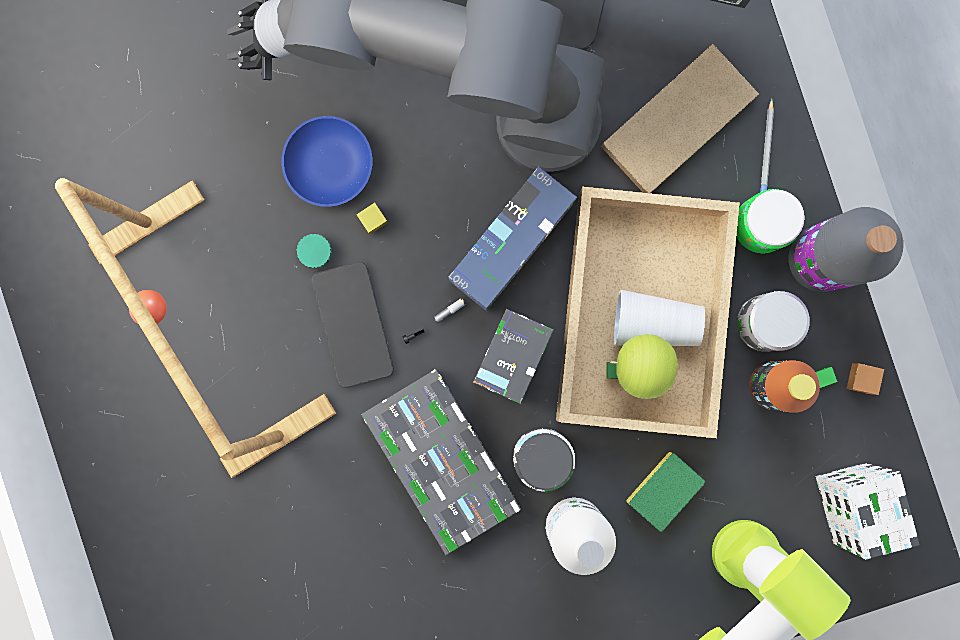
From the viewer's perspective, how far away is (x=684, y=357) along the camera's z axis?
2.024 metres

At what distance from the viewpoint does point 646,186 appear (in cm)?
200.3

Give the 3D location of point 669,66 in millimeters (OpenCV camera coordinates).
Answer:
(250, -335, 2039)

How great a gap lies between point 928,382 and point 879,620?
0.427 m

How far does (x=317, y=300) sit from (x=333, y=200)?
0.435 feet

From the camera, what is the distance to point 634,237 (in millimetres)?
2029

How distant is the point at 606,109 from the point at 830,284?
378mm

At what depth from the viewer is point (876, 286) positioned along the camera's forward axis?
2724 millimetres

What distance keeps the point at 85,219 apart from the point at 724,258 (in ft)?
2.626

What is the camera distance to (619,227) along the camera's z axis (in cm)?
202.9

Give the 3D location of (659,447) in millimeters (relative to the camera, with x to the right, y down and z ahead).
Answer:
(235, 167, 2023)

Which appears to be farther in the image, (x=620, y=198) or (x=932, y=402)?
(x=932, y=402)

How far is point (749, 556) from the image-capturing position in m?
1.859

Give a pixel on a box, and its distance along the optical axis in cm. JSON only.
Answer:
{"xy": [441, 461], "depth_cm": 199.1}

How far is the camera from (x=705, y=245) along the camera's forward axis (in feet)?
6.656

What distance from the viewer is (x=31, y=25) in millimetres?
2042

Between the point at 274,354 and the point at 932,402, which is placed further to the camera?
the point at 932,402
